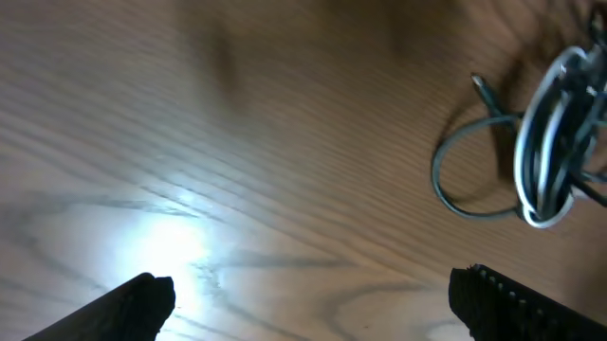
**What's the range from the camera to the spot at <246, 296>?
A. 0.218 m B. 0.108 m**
A.

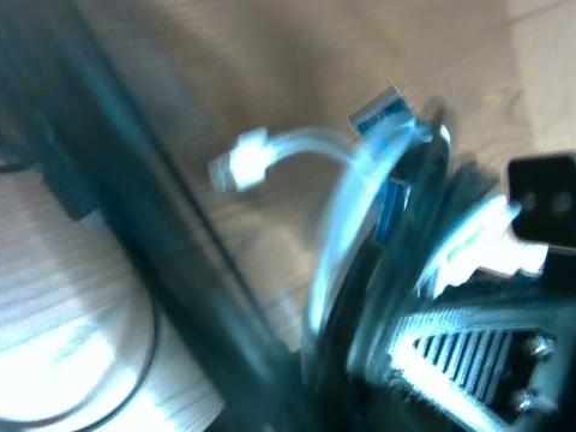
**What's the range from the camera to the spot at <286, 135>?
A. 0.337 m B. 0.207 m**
A.

